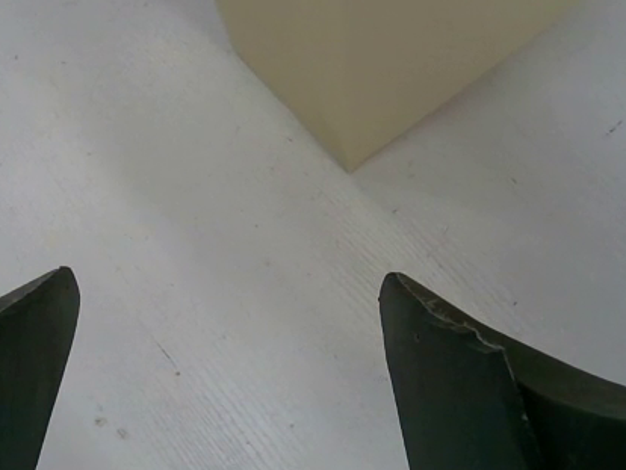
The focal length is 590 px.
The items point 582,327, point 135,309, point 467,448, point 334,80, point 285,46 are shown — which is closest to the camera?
point 467,448

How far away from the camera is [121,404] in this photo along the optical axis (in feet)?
1.123

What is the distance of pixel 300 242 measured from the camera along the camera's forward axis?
13.80 inches

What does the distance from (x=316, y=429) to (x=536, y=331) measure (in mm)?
129

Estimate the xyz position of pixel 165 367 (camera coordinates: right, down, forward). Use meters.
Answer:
(-0.087, 0.078, 0.344)

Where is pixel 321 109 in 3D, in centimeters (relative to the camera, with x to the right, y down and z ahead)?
(0.4, -6.5, 30.7)

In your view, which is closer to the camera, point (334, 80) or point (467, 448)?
point (467, 448)

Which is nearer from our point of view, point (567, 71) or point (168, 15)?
point (567, 71)

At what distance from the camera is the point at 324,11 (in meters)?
0.213

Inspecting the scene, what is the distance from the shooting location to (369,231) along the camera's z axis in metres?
0.348

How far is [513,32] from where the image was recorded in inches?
12.74

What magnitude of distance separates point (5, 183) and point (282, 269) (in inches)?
7.76

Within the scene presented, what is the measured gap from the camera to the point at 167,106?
0.375m

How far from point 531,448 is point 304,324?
270mm

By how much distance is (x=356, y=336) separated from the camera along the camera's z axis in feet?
1.107

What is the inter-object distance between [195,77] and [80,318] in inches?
6.66

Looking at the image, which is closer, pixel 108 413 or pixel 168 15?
pixel 108 413

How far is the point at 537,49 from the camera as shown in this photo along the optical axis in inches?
14.15

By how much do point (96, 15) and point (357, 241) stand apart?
0.239 metres

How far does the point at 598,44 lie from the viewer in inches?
14.03

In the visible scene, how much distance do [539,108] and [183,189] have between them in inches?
8.47

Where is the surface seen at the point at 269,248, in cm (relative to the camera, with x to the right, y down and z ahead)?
(-2.6, 0.8, 35.2)

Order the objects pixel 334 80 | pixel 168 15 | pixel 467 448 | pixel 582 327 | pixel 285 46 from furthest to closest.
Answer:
pixel 168 15
pixel 582 327
pixel 285 46
pixel 334 80
pixel 467 448
